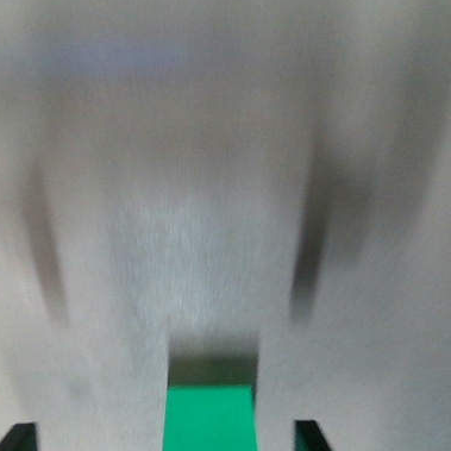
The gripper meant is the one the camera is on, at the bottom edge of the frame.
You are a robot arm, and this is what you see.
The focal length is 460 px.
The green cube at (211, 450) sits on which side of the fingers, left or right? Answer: right
